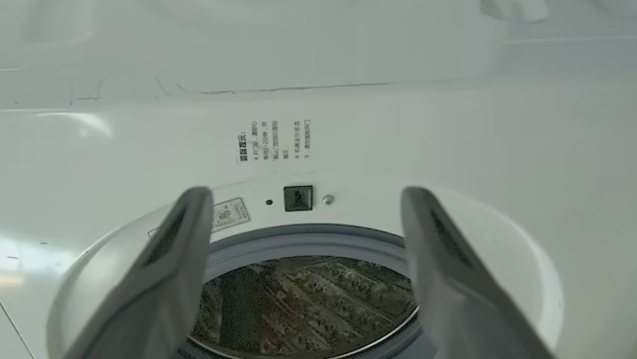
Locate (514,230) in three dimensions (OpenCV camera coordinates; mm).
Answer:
(162, 42, 409)

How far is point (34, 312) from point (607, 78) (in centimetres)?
45.8

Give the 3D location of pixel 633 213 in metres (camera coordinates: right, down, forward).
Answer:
(0.250, 0.027, 0.391)

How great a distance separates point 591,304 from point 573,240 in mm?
100

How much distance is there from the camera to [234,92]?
292 mm

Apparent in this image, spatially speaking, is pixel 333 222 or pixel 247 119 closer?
pixel 247 119

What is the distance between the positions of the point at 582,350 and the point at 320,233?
0.32 meters

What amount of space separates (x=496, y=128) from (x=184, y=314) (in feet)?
0.92

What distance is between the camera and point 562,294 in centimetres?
44.4

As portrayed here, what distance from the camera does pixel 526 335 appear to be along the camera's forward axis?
7.3cm

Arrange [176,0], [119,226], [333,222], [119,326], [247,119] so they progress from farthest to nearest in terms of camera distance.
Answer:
[176,0] > [333,222] > [119,226] > [247,119] > [119,326]

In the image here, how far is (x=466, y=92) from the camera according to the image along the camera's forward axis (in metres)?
0.31

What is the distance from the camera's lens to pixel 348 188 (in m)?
0.36

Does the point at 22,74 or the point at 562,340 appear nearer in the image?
the point at 22,74

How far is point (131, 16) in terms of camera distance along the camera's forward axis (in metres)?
0.40

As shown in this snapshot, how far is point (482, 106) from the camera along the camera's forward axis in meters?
0.31

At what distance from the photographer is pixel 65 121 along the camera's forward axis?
287 millimetres

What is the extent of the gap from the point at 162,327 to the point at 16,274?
0.35 m

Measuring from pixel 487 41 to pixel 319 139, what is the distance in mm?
149

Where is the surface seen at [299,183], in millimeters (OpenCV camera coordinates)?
(-14, 3, 357)

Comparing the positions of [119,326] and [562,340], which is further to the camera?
[562,340]

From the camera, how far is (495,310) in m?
0.08

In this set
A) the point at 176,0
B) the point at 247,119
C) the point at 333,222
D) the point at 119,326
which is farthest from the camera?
the point at 176,0
